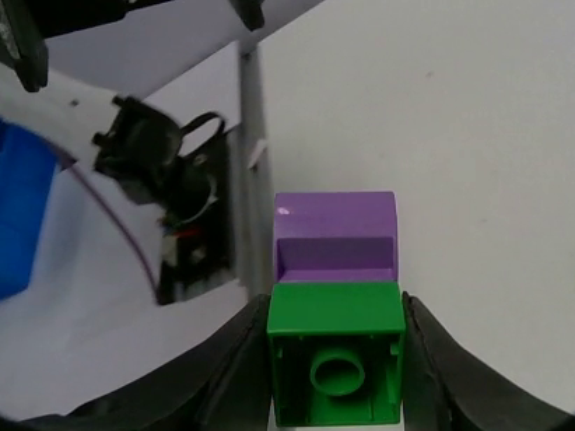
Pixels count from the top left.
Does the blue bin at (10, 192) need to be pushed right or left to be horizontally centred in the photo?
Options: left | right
right
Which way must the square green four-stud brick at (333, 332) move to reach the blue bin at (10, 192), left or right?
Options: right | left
left
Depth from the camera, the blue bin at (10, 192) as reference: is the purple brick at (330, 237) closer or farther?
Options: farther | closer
closer
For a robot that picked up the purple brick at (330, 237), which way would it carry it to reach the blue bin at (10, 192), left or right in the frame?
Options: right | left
left
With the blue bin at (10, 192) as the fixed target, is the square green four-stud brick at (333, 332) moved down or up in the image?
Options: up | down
up
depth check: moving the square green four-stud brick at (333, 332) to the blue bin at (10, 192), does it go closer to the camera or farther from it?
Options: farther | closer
farther
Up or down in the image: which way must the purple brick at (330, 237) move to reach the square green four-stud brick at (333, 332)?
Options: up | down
down
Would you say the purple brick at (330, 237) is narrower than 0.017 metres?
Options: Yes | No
No
